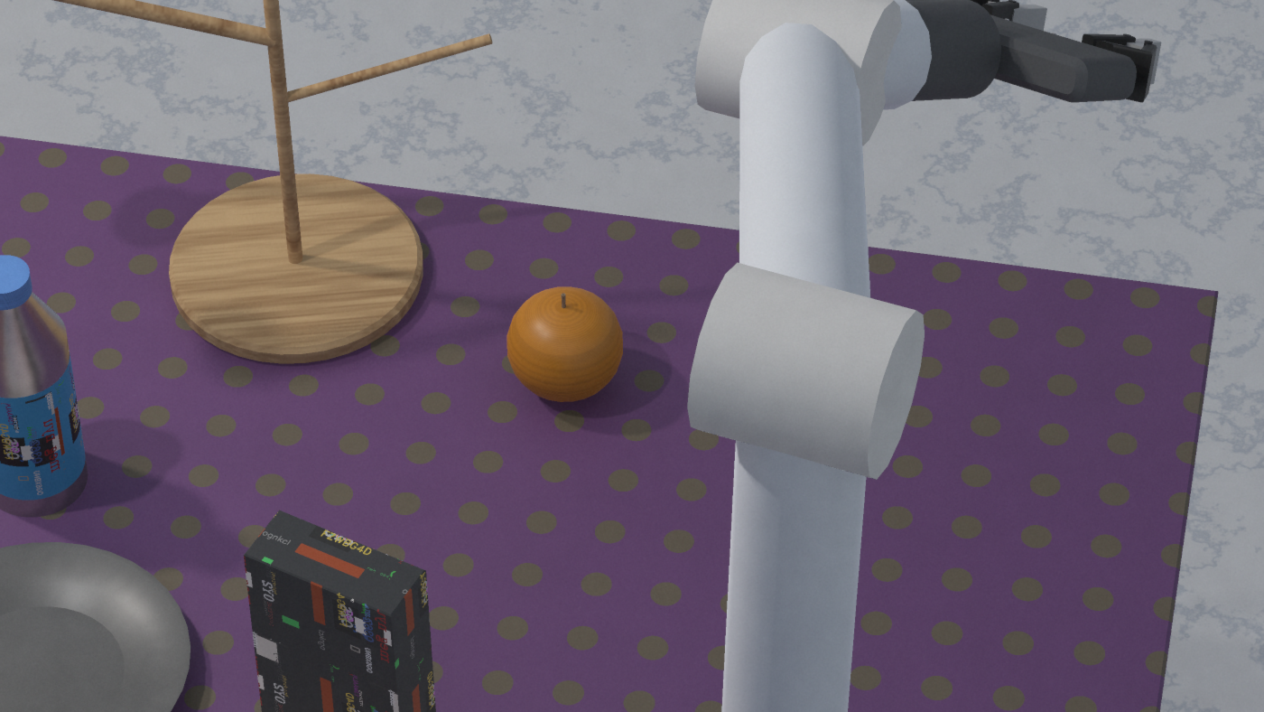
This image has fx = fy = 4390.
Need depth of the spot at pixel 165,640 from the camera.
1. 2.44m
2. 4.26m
1
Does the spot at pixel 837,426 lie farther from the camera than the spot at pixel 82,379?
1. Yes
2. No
2
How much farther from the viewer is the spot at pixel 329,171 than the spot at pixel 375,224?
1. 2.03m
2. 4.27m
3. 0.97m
3
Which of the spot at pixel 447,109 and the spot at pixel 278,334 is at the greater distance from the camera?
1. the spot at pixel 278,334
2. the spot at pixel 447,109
2
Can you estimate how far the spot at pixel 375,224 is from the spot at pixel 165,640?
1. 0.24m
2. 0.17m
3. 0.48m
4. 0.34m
4
